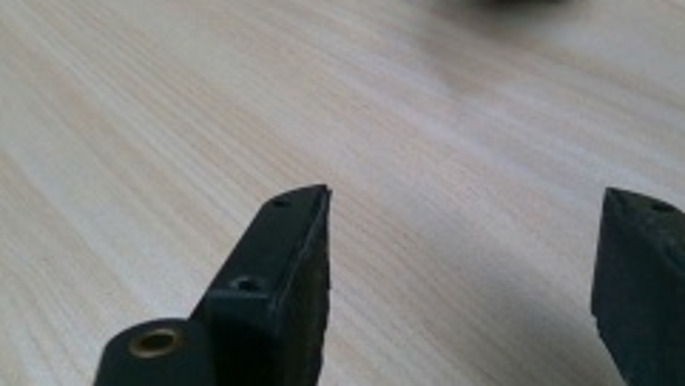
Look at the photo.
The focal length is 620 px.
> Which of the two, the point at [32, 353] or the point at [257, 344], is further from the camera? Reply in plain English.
In terms of distance to the camera, between the point at [32, 353] and the point at [257, 344] the larger belongs to the point at [32, 353].
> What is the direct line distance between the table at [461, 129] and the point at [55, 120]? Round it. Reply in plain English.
The direct distance between the table at [461, 129] and the point at [55, 120] works out to 13 cm.
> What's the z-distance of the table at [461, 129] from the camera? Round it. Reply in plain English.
Looking through the camera, the table at [461, 129] is about 16 cm away.
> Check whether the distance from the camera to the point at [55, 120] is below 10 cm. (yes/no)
no
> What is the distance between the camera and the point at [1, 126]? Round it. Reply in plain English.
The range from the camera to the point at [1, 126] is 21 cm.
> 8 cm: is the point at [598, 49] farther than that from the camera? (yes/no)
yes
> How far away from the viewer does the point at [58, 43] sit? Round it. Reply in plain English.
The distance from the camera to the point at [58, 43] is 22 cm.
